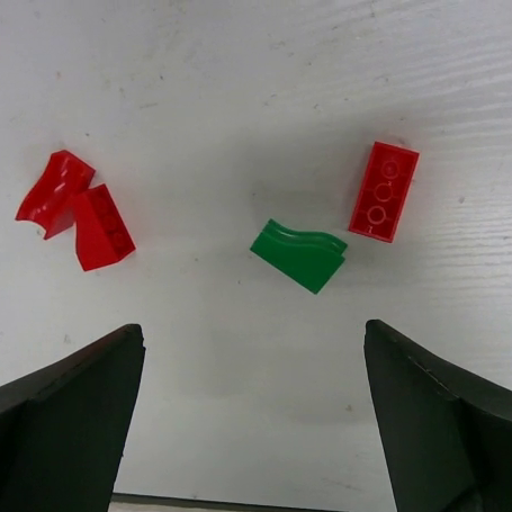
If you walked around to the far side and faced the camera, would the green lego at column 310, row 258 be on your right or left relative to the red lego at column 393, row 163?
right
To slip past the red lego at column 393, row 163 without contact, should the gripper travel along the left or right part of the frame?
left
